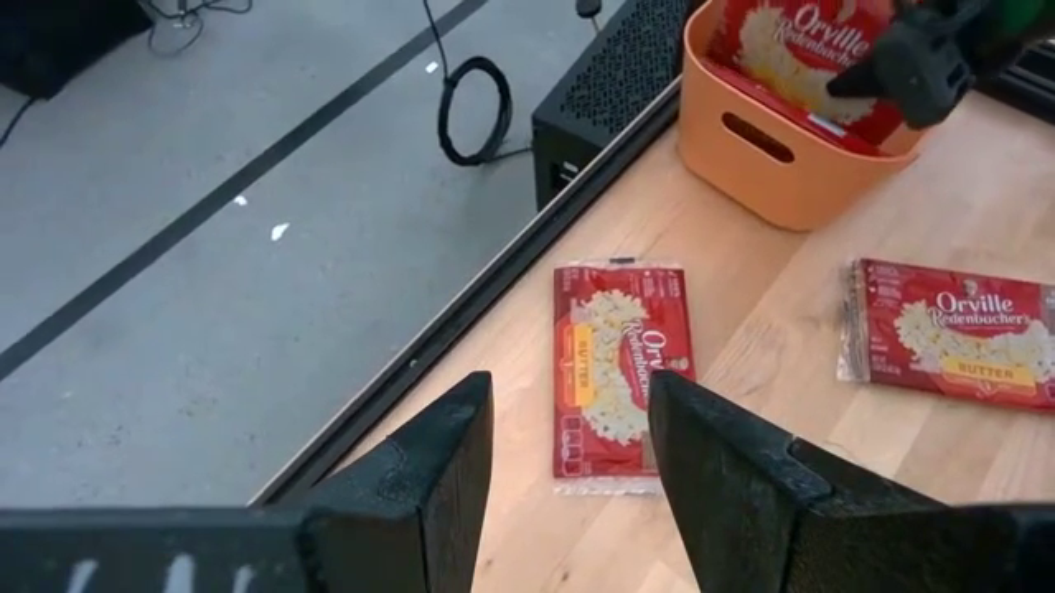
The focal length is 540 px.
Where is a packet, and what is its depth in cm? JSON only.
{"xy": [620, 320], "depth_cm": 40.3}
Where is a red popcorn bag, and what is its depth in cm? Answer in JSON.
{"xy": [788, 42], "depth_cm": 37.7}
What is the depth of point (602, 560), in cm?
34.9
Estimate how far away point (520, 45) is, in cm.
171.1
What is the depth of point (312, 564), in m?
0.04
